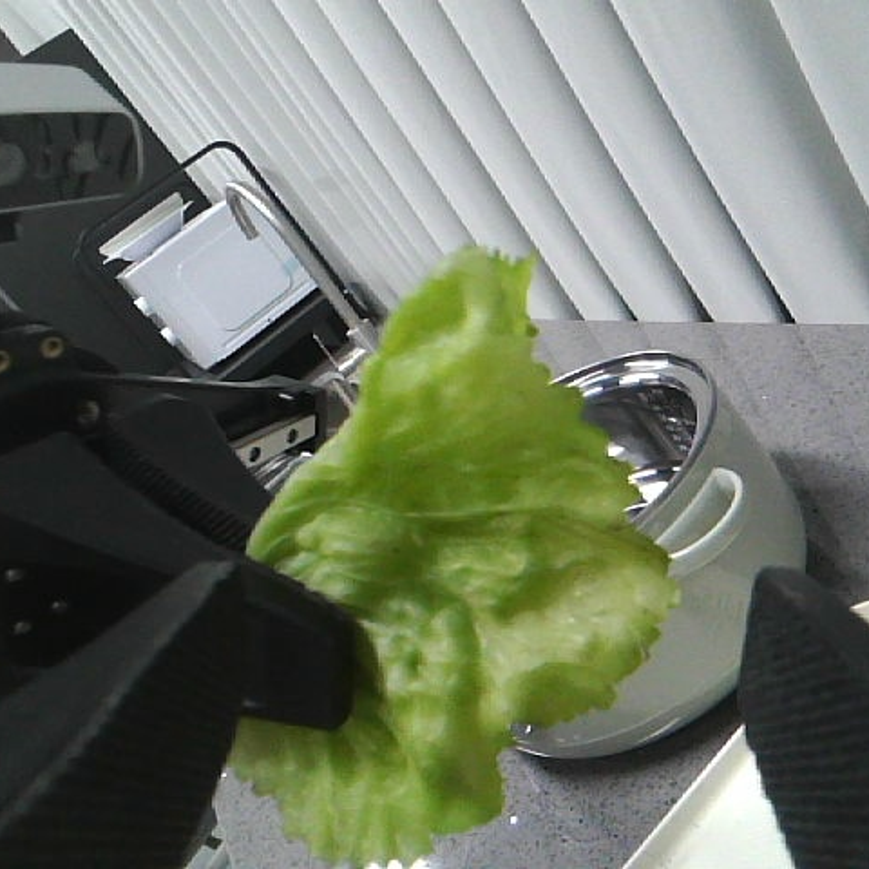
The vertical component of the plate seen at [721, 824]'s offset from the gripper axis, in the wrist image, is 27.5 cm down.
The left/right displacement of the plate seen at [721, 824] relative to the tool tip is 10.9 cm right.
The forward distance from the fingertips along the tool axis to the plate seen at [721, 824] is 23.4 cm.
